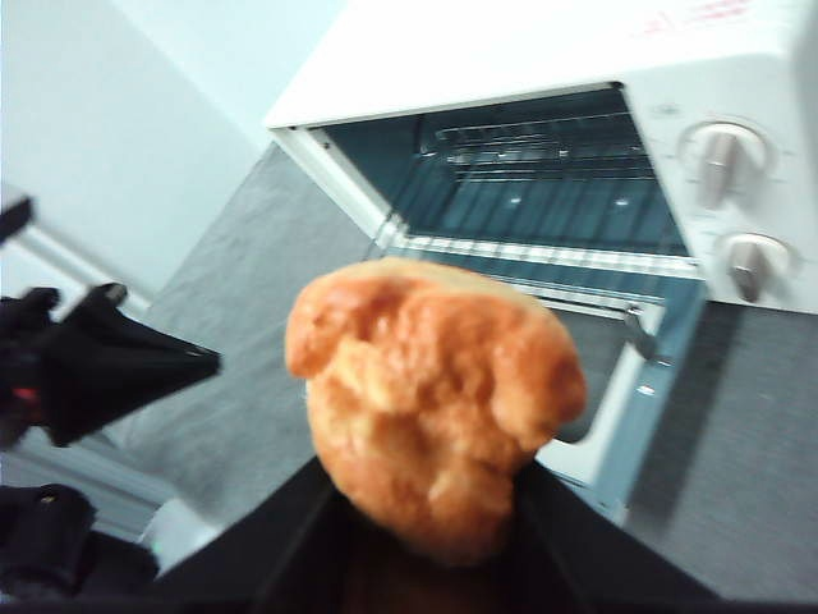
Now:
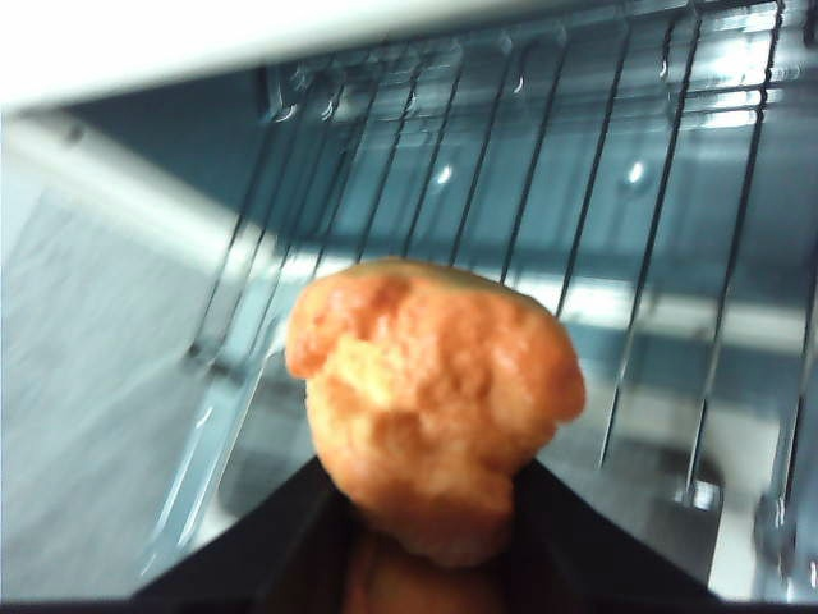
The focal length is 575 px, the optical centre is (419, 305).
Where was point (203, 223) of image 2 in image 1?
[375, 209]
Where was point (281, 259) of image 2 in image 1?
[408, 239]
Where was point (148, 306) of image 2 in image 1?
[304, 276]
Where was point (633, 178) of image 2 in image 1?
[618, 204]
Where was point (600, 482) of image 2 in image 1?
hidden
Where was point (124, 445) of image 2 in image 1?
[278, 357]
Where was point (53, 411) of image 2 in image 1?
[224, 339]
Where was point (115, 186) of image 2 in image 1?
[338, 176]
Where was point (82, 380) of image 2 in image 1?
[250, 320]
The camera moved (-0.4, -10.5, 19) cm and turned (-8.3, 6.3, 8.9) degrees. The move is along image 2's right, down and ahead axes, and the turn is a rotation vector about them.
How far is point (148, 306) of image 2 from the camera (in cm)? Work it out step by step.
Same point in image 1: (304, 276)
Lens distortion: small
With the camera's turn undone = (304, 276) rotated by (8.3, -6.3, -8.9) degrees = (224, 214)
Shift in y = 214 − 306 = -92 px
Pixels from centre = 214 − 305 = -91 px
Depth = (focal length × move down − pixels from centre × move ahead) ÷ shift = (575 × (-10.5) − (-91) × 19) ÷ (-92) = (-6037.5 − (-1729)) ÷ (-92) = -4308.5 ÷ (-92) = 46.8 cm
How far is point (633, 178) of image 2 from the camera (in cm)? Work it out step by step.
Same point in image 1: (618, 204)
Lens distortion: small
With the camera's turn undone = (618, 204) rotated by (8.3, -6.3, -8.9) degrees = (532, 94)
Shift in x = 532 − 633 = -101 px
Pixels from centre = 532 − 419 = 113 px
Depth = (focal length × move right − pixels from centre × move ahead) ÷ shift = (575 × (-0.4) − 113 × 19) ÷ (-101) = (-230 − 2147) ÷ (-101) = -2377 ÷ (-101) = 23.5 cm
